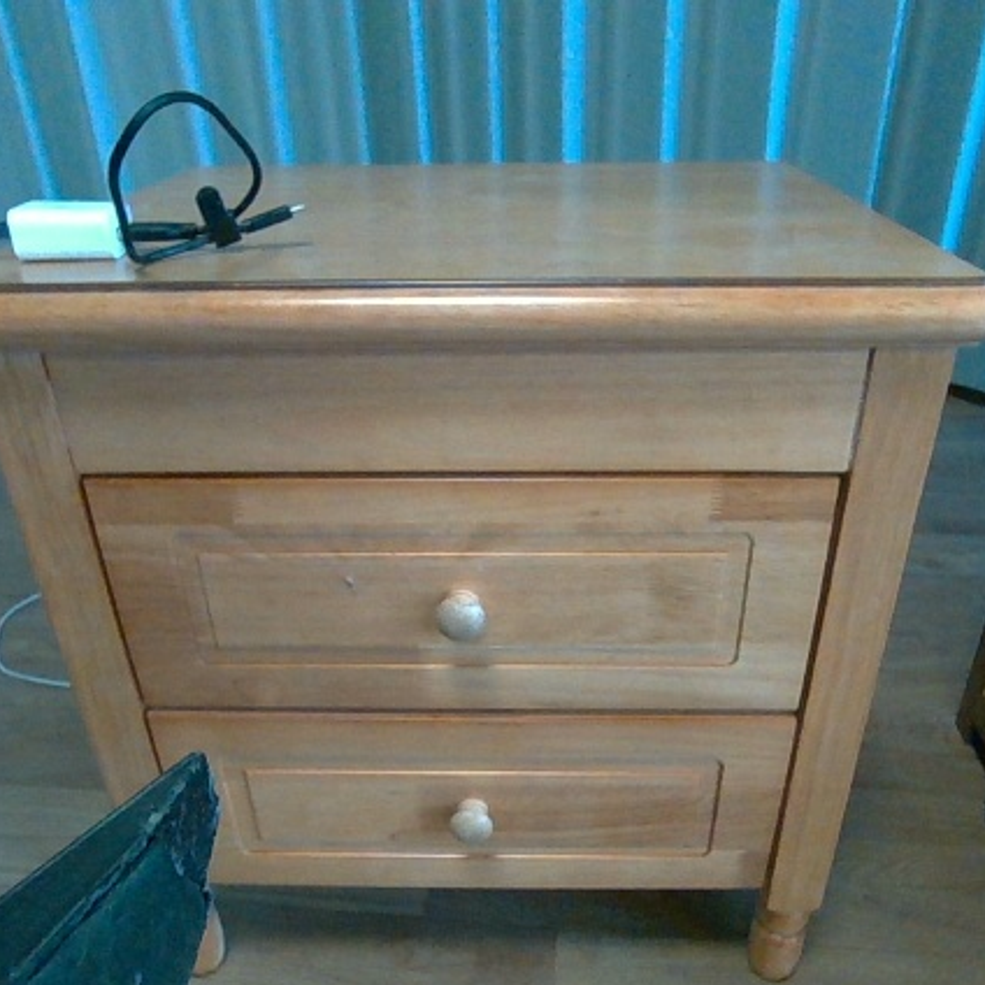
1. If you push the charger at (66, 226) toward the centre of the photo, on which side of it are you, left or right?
left
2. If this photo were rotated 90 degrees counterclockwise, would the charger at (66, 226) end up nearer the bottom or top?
bottom
